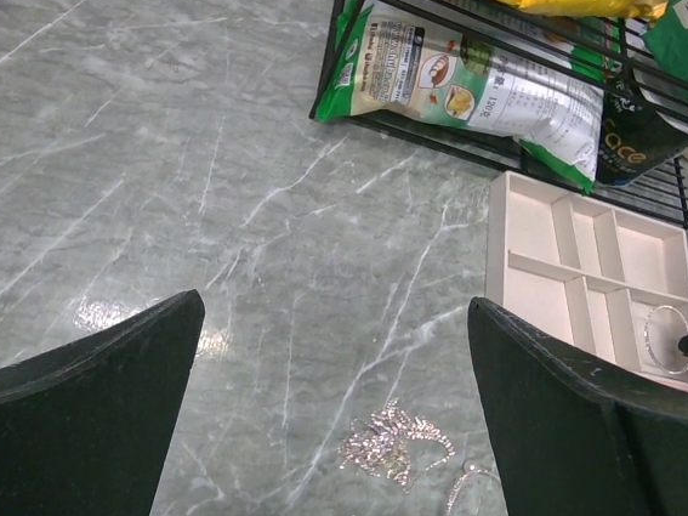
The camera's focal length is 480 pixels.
Which is the far one, the spot at pixel x=17, y=505 or the spot at pixel x=631, y=351? Answer: the spot at pixel x=631, y=351
How far from the spot at pixel x=211, y=32 is the spot at pixel x=631, y=351? (in cm) Answer: approximately 47.9 centimeters
What's the range from the camera to the spot at pixel x=118, y=41? (in cm) Answer: approximately 38.4 centimeters
camera to the spot at pixel x=211, y=32 distance pls
(in cm) Answer: approximately 41.2 centimeters
Figure out whether the spot at pixel x=257, y=476 or the spot at pixel x=574, y=241 is nearer the camera. Answer: the spot at pixel x=257, y=476
I need the actual distance from the spot at pixel x=257, y=476 to the spot at pixel x=17, y=505, not the on-screen one. (in cm) Answer: approximately 27.6 centimeters
From the camera, how far is the spot at pixel x=358, y=5? (in cm) Answer: approximately 29.8 centimeters
